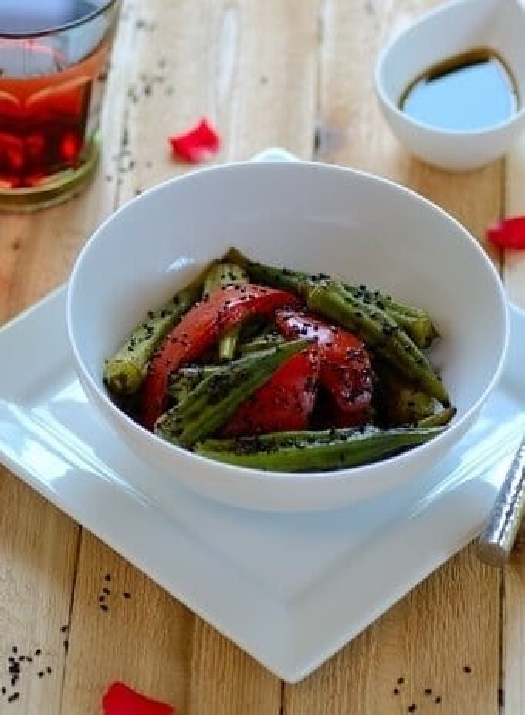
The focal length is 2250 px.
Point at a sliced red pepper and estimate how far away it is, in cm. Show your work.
Pixel: (203, 337)
Edge pixels: (141, 396), (264, 286)
Span in the image = √((264 - 141)² + (396 - 286)²) = 165 px
Real span ≈ 5.9 cm
Depth = focal length · real span / span in the image = 2250 · 5.9 / 165 = 80.5 cm
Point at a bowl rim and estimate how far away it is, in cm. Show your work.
Pixel: (252, 471)
Edge pixels: (70, 338), (508, 332)
Span in the image = √((508 - 70)² + (338 - 332)²) = 438 px
Real span ≈ 14.6 cm
Depth = focal length · real span / span in the image = 2250 · 14.6 / 438 = 75.0 cm
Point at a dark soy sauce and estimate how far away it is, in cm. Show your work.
Pixel: (464, 93)
Edge pixels: (400, 104), (514, 84)
Span in the image = √((514 - 400)² + (104 - 84)²) = 116 px
Real span ≈ 5.0 cm
Depth = focal length · real span / span in the image = 2250 · 5.0 / 116 = 97.0 cm
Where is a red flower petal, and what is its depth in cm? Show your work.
Pixel: (196, 142)
Edge pixels: (173, 150), (218, 135)
Span in the image = √((218 - 173)² + (150 - 135)²) = 47 px
Real span ≈ 2.0 cm
Depth = focal length · real span / span in the image = 2250 · 2.0 / 47 = 95.7 cm
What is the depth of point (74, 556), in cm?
78.8
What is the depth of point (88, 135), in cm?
94.6
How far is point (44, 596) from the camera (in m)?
0.778
